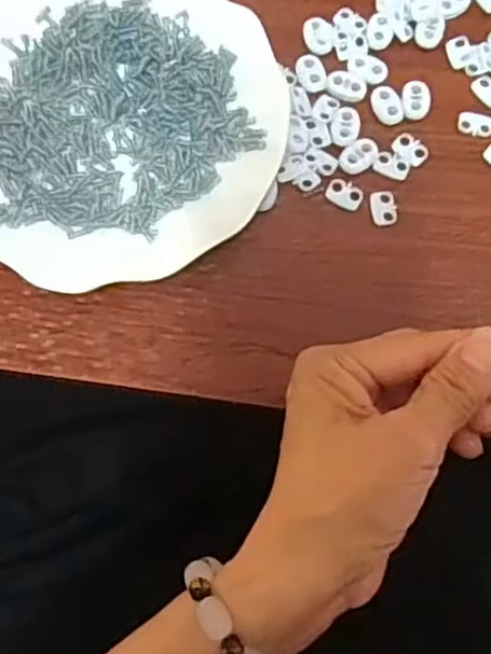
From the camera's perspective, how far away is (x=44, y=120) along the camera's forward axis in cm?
37.7

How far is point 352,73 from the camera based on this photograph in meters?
0.397

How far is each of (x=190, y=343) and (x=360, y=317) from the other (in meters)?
0.087

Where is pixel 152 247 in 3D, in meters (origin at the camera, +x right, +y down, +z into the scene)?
(-0.046, -0.039, 0.355)

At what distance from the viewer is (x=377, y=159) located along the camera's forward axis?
0.387 meters

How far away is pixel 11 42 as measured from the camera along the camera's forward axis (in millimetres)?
381

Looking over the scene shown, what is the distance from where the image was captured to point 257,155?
0.368 meters

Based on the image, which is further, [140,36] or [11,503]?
[11,503]

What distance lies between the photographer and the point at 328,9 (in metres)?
0.414

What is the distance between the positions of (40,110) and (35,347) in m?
0.128

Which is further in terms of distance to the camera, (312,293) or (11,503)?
(11,503)

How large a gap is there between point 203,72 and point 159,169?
0.059 metres

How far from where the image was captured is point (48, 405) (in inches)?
18.11

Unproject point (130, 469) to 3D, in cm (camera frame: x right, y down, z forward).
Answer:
(-7.9, 9.7, 49.7)

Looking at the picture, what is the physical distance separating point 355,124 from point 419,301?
101 mm

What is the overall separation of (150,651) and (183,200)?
206 mm

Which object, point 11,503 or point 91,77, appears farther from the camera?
point 11,503

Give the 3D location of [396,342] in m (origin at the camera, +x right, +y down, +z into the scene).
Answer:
(0.058, 0.006, 0.284)

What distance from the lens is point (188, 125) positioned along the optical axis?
37.8cm

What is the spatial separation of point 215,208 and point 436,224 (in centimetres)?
11.6

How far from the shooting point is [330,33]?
1.328 feet
